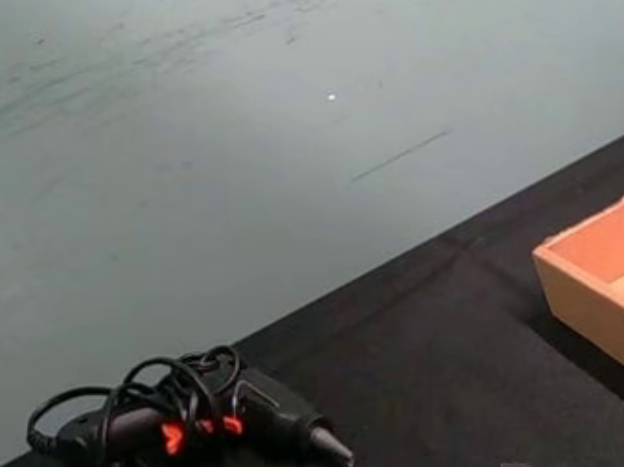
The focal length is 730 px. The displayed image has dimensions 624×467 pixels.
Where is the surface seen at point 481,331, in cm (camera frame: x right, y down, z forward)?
(8.7, 5.0, 37.1)

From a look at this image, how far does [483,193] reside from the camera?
79.3 centimetres

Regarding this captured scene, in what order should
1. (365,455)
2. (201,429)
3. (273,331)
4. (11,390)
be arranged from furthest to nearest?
(11,390)
(273,331)
(201,429)
(365,455)

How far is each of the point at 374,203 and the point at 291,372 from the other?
0.38 meters

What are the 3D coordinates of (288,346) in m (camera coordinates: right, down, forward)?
(-0.014, 0.065, 0.424)

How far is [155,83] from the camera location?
65.3 cm

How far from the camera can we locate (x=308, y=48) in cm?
68.3

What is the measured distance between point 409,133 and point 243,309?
24.9 centimetres

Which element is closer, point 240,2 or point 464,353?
point 464,353

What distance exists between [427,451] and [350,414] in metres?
0.05

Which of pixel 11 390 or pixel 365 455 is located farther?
pixel 11 390

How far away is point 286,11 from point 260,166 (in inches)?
5.82

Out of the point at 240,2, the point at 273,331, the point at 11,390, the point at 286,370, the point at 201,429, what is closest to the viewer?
the point at 201,429

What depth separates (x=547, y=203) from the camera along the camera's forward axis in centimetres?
45.5

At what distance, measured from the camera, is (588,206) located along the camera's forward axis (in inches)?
17.11

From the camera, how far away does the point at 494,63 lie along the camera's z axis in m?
0.74

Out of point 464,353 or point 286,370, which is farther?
point 286,370

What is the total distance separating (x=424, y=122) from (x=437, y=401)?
452 millimetres

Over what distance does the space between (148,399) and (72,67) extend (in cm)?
37.7

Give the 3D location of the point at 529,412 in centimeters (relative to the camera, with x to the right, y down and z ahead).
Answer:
(9.3, 7.7, 31.1)

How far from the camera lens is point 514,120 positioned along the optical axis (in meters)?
0.77

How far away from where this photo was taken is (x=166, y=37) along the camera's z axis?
2.112 feet

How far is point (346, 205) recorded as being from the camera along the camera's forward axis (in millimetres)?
747
